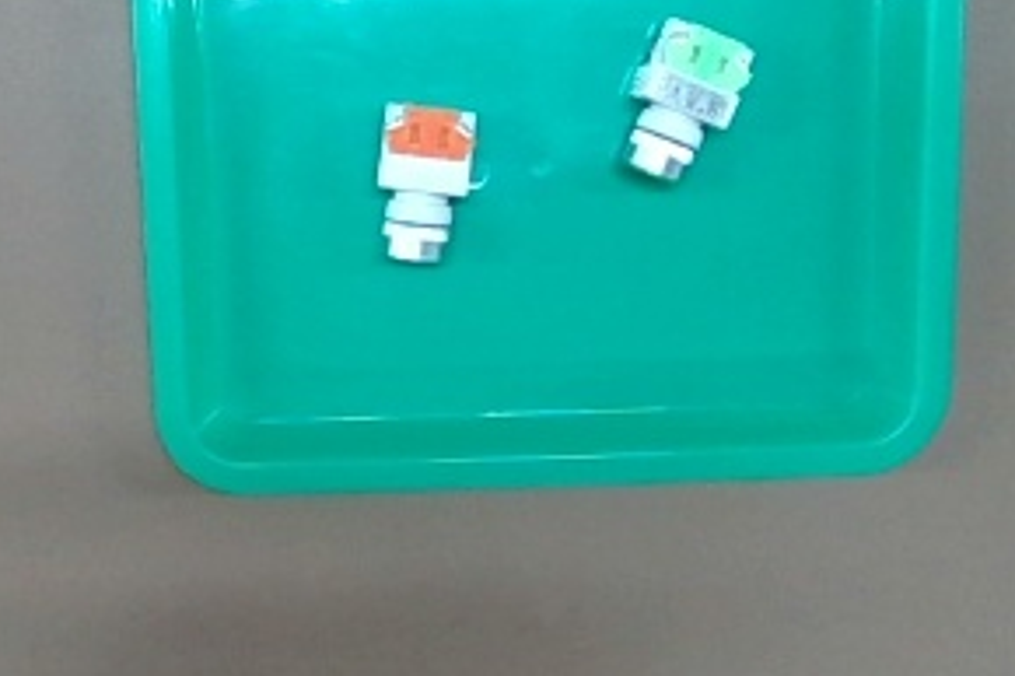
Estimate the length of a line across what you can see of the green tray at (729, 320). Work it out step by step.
Actual span ≈ 33.2 cm
Edges: (144, 171), (955, 146)
Apparent span = sqrt((955 - 144)^2 + (171 - 146)^2) = 811 px
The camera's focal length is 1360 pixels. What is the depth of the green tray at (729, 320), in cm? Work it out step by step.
Depth = focal length * actual span / apparent span = 1360 * 33.2 / 811 = 55.7 cm
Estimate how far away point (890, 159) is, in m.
0.568
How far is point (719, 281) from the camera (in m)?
0.588
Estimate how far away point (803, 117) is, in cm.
57.6
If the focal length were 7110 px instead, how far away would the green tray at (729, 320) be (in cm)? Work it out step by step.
Depth = focal length * actual span / apparent span = 7110 * 33.2 / 811 = 291.1 cm
